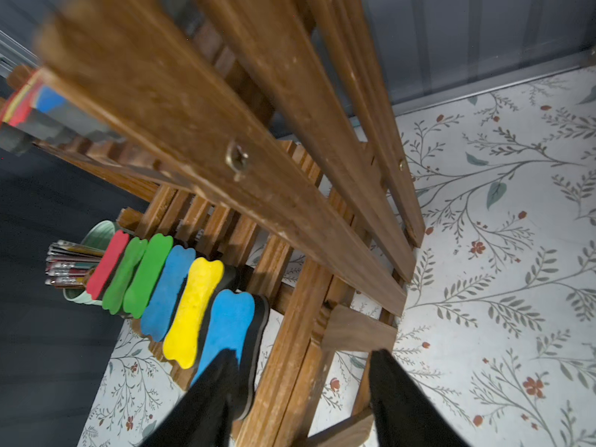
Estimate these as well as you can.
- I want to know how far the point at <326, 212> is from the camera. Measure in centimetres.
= 11.3
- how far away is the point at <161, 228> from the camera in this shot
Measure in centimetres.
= 27.9
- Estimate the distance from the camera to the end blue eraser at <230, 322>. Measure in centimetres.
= 17.0
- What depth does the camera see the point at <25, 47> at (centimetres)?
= 42.6
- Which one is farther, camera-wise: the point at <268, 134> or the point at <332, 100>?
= point at <332, 100>
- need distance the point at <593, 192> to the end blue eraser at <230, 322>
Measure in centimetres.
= 33.5
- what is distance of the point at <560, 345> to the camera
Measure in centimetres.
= 20.2
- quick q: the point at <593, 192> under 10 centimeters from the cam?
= No
